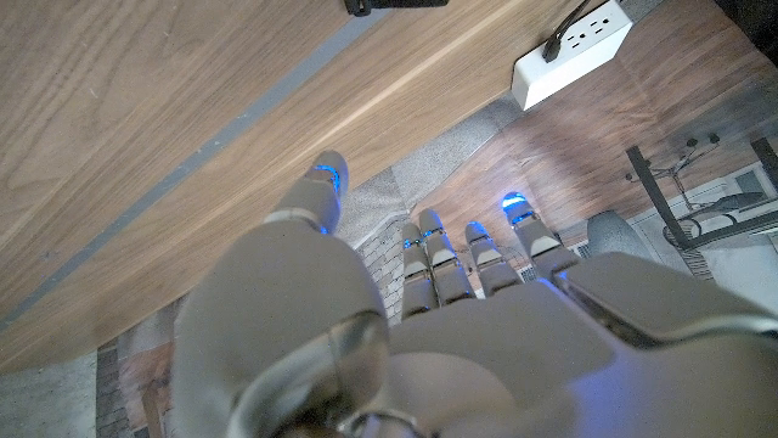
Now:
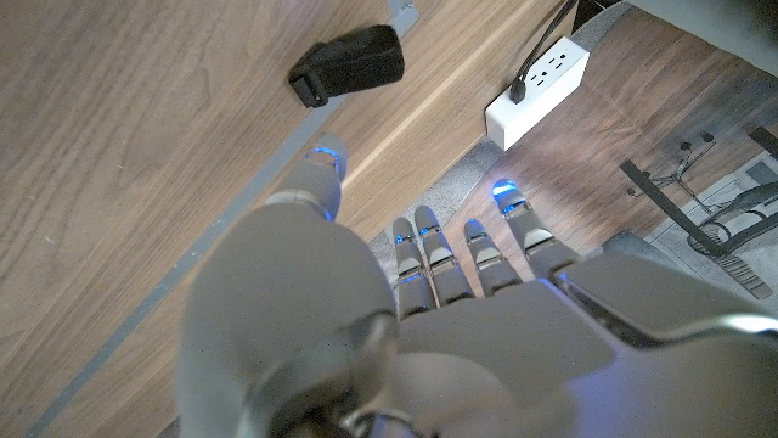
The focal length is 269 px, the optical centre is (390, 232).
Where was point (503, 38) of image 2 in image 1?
out of view
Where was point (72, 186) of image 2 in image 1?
[121, 43]
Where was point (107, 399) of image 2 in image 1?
[120, 264]
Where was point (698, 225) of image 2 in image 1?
[677, 219]
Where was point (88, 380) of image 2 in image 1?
[107, 241]
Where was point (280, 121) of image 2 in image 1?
[320, 23]
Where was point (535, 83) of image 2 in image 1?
[571, 44]
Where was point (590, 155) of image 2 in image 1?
[602, 133]
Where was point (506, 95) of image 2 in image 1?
[539, 51]
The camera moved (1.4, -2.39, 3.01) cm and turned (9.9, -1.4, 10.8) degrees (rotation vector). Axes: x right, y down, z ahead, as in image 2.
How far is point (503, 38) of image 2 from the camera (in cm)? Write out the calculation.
In image 1: out of view, so can't triangulate
Estimated depth: about 32.5 cm
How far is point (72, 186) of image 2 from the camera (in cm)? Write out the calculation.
In image 1: (121, 43)
Lens distortion: small, but non-square pixels can throw off triangulation
Estimated depth: about 19.3 cm
